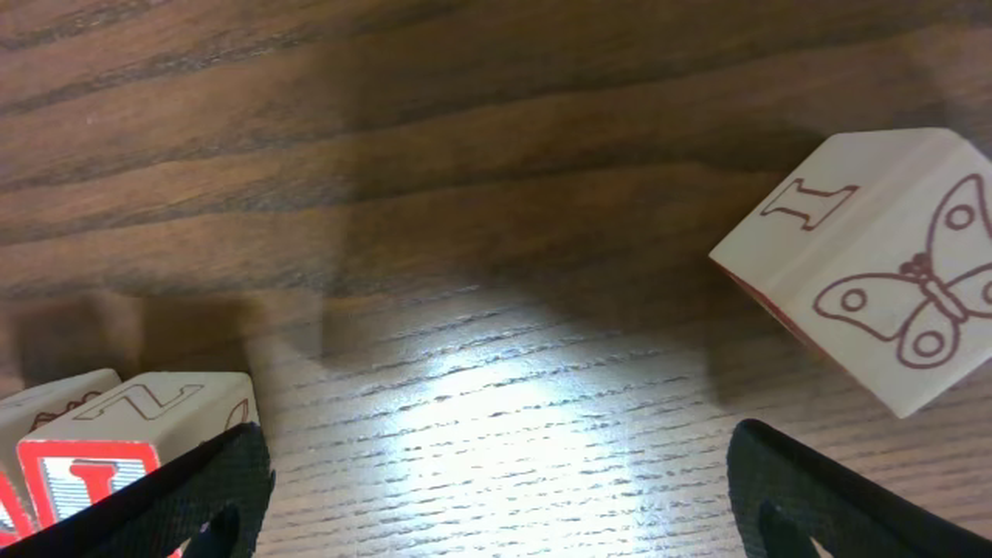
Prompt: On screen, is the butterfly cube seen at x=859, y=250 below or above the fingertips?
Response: above

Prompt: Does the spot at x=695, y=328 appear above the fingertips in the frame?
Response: yes

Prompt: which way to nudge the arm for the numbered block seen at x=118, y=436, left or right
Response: left

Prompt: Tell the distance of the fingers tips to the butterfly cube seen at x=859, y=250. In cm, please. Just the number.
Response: 6.9

